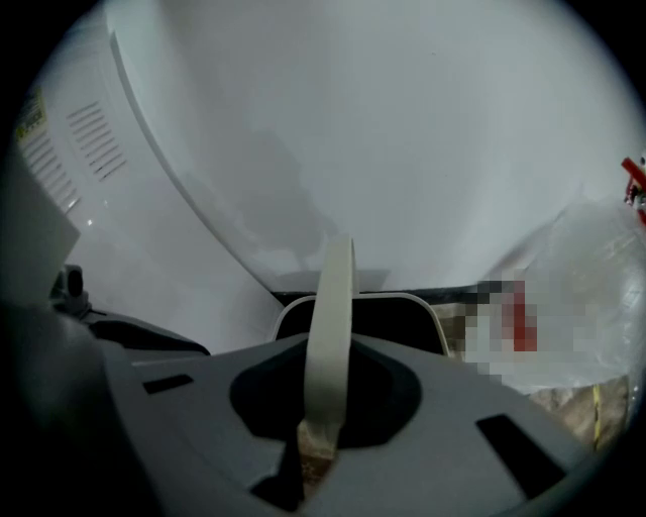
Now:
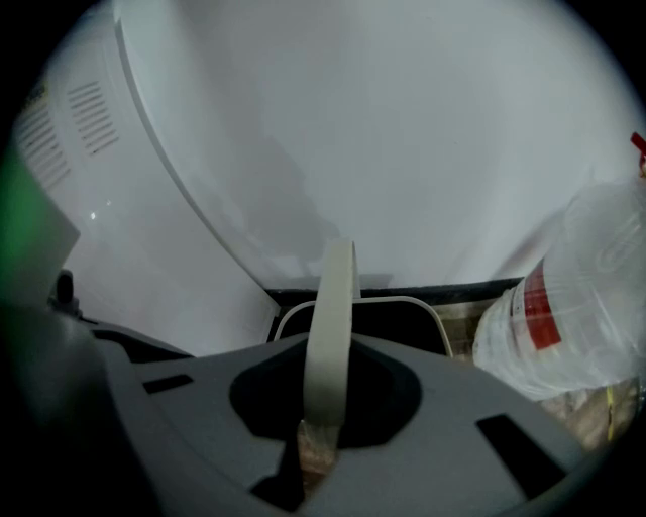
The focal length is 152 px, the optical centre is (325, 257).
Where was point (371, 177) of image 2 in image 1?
[371, 202]
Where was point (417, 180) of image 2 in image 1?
[411, 204]
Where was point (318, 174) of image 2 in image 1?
[324, 198]
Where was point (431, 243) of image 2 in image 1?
[422, 254]
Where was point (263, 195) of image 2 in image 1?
[273, 213]
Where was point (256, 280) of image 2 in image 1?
[262, 283]
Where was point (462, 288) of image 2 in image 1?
[452, 290]
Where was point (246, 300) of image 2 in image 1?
[254, 302]
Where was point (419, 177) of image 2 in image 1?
[413, 202]
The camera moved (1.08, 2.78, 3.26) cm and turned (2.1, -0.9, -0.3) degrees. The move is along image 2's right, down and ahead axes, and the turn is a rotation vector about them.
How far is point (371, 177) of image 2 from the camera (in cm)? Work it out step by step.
Match in image 1: (371, 202)
Lens distortion: too large to triangulate
Depth ≈ 16.6 cm
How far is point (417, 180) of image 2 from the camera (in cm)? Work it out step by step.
Match in image 1: (411, 204)
Lens distortion: too large to triangulate
Depth ≈ 15.7 cm
